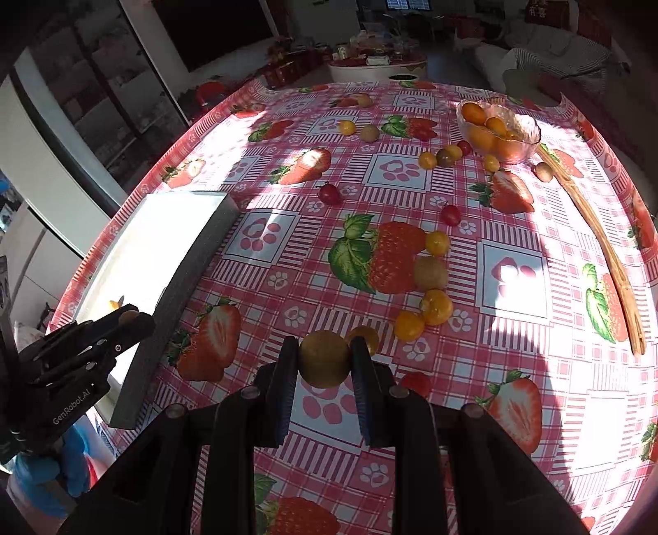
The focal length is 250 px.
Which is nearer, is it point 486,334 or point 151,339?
point 486,334

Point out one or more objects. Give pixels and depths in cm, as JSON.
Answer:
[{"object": "similar fruit", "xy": [324, 360], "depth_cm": 10.1}, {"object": "tablecloth", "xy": [514, 329], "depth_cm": 14.8}]

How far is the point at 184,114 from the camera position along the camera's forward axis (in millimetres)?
1565

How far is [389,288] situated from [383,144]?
216 millimetres

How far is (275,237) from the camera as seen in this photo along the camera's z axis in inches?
9.91

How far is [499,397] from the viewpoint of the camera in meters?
0.13

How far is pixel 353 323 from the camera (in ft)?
0.61

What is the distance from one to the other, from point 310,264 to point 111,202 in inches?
57.64

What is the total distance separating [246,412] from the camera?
62mm

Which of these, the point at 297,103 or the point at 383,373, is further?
the point at 297,103

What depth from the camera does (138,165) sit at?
136.2 cm

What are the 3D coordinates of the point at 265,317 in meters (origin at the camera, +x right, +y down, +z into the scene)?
(-0.048, 0.030, 0.208)

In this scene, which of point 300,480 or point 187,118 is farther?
point 187,118

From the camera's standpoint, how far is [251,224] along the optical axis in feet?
0.88

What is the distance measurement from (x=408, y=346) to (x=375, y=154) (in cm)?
23.7

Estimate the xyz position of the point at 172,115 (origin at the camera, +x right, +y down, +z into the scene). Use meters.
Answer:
(-1.230, -1.360, 1.471)

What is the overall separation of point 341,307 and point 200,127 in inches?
19.07

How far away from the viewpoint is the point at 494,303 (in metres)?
0.16
